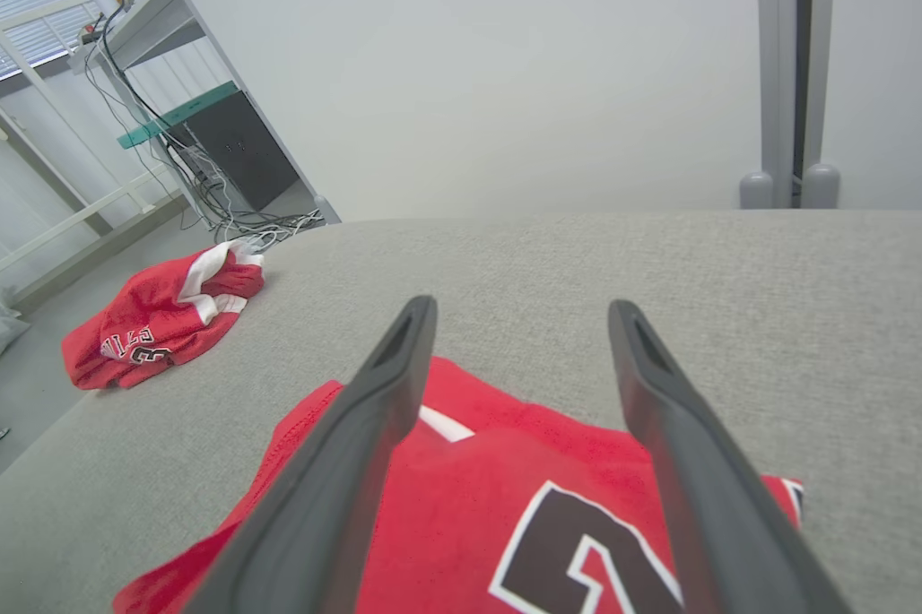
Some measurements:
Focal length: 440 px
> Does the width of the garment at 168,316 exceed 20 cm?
No
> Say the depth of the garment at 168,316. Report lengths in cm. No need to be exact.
39 cm
